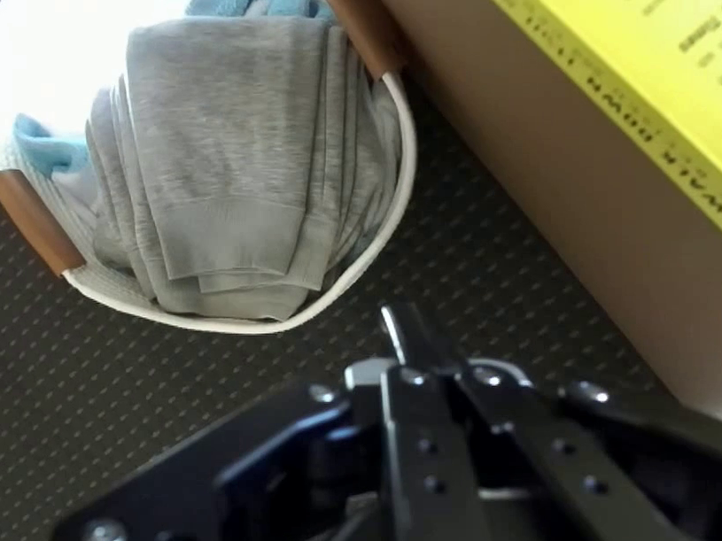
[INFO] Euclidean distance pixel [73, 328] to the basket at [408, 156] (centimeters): 65.3
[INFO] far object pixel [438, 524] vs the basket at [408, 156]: basket at [408, 156]
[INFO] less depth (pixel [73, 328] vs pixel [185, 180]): pixel [185, 180]
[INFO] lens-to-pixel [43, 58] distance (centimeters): 60.5
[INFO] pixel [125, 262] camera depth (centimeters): 60.9
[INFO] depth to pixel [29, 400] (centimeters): 96.4
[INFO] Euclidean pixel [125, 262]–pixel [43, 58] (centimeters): 21.1
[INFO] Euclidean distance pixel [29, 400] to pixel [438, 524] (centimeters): 104.2
